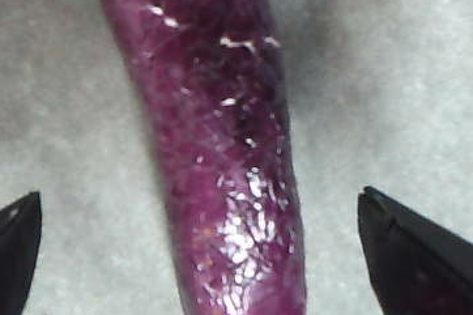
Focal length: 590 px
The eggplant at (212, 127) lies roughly 2 cm from the fingertips.
